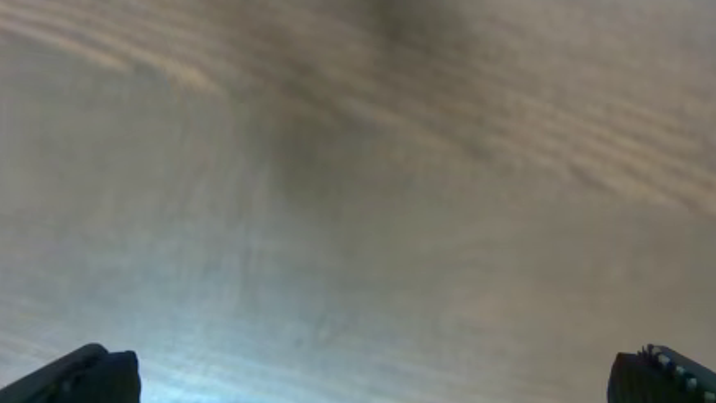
point (x=333, y=181) range from camera	34.8 cm.
point (x=190, y=369) camera depth	32.3 cm.
point (x=102, y=67) depth	33.5 cm.
measured distance point (x=102, y=67) to point (x=695, y=166)	42.3 cm.
point (x=190, y=369) distance from point (x=228, y=99)	16.8 cm.
